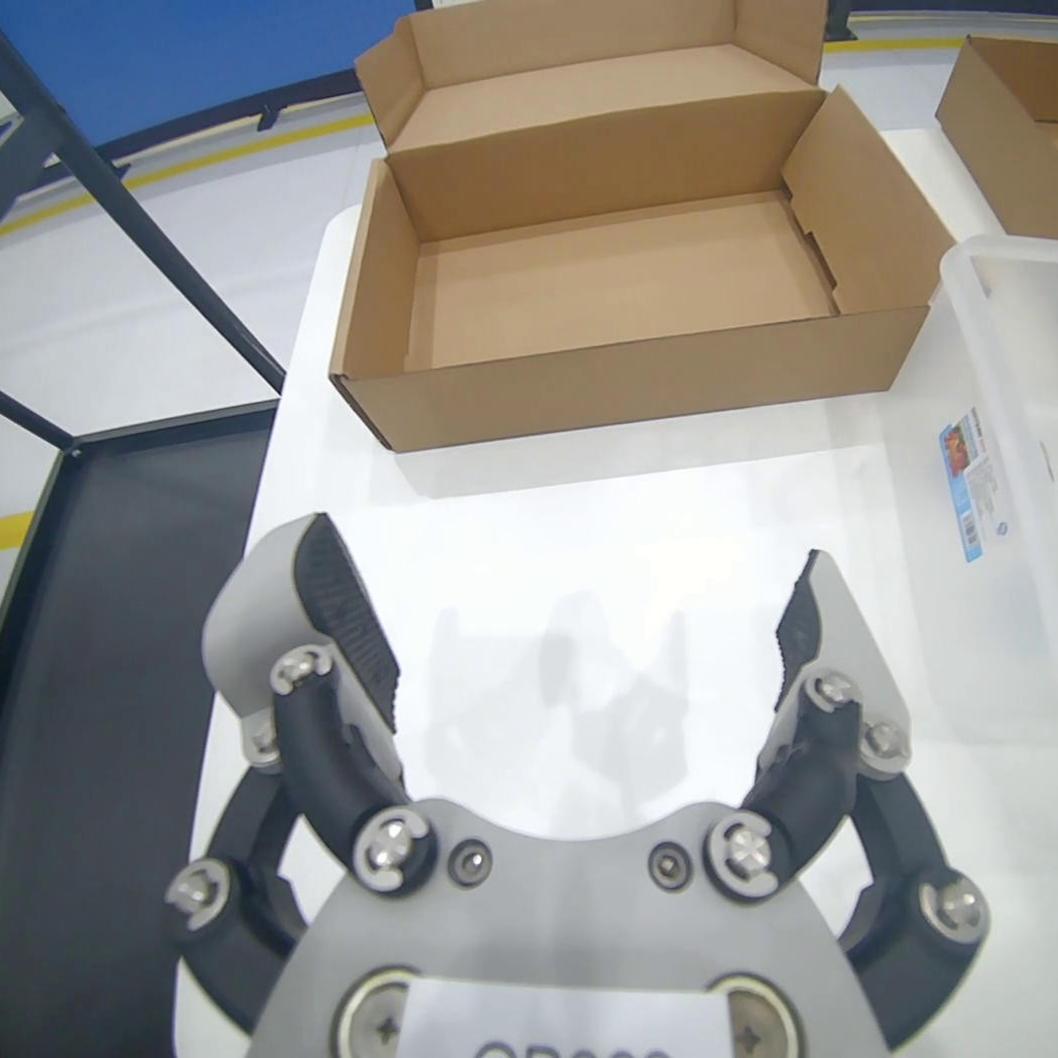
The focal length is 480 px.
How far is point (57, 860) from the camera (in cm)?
36.7
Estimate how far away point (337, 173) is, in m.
1.270
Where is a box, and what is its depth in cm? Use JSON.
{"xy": [619, 210], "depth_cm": 35.9}
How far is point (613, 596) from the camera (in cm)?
24.1
